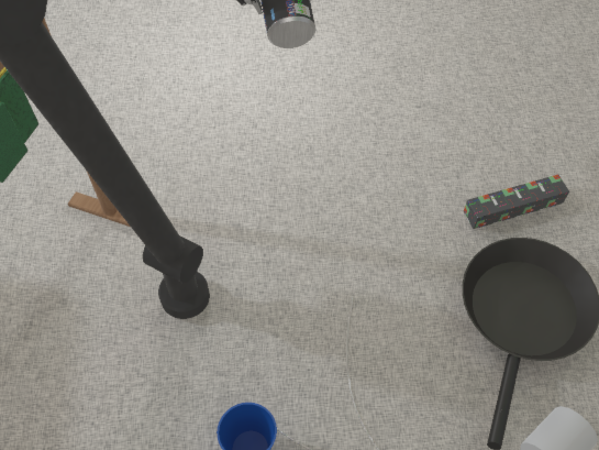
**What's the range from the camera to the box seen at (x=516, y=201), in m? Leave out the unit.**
1.30

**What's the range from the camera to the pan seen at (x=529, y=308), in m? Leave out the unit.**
1.21

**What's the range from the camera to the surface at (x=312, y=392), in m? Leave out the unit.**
1.13

